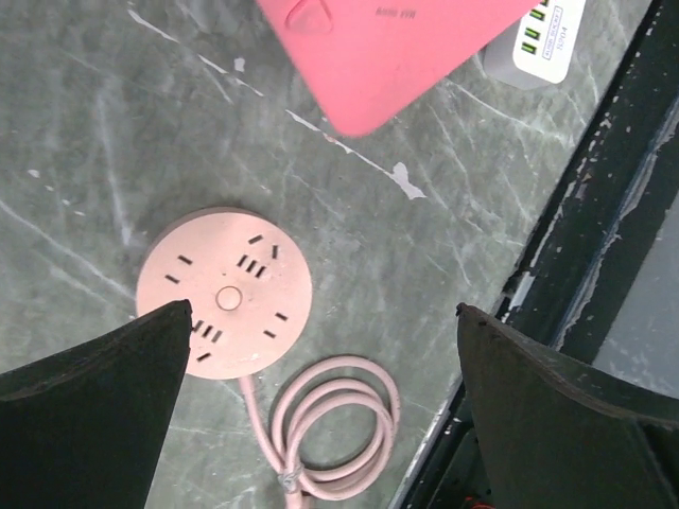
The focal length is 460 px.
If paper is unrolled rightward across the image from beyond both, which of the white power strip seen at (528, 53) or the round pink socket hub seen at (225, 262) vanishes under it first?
the round pink socket hub
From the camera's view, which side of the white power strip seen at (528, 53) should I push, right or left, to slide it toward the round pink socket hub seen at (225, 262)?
right
